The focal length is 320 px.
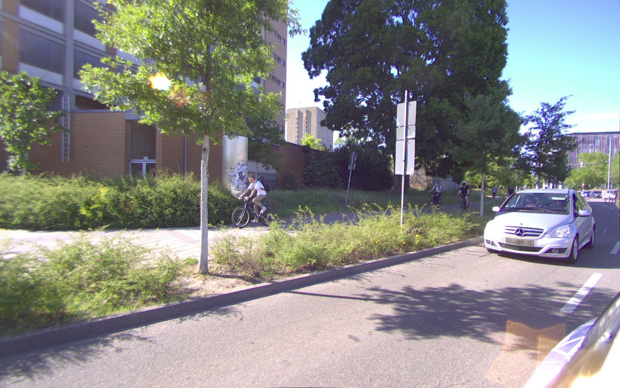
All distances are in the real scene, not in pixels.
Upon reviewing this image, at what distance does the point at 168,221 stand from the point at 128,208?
1196 mm

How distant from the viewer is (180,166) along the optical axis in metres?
18.2

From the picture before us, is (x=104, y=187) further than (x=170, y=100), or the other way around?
(x=104, y=187)

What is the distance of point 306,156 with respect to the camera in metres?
32.7

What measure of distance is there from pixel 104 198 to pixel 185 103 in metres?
6.48

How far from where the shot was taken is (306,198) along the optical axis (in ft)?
53.7

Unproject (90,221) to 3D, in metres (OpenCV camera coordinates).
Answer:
(-6.07, 0.86, 9.03)

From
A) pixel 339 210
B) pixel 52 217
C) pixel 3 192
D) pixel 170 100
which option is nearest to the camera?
pixel 170 100

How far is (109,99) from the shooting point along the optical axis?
449 cm

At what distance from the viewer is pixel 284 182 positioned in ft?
89.8

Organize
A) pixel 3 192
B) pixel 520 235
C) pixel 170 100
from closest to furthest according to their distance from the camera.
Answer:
pixel 170 100 < pixel 520 235 < pixel 3 192

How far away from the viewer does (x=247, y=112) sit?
5.20 m

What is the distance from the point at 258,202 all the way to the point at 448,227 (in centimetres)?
597

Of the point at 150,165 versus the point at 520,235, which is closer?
the point at 520,235

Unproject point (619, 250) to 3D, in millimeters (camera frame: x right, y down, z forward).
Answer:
(8010, 1487, 8194)

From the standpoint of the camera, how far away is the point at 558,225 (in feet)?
22.7

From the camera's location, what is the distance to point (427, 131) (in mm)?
20352

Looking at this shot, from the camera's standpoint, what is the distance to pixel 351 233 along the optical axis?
294 inches

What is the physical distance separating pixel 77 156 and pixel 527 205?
2186cm

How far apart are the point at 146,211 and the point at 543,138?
22.6 metres

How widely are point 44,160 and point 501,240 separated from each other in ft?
78.4

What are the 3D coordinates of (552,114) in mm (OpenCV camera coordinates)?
(15792, -4657, 20503)

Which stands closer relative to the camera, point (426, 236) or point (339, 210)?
point (426, 236)
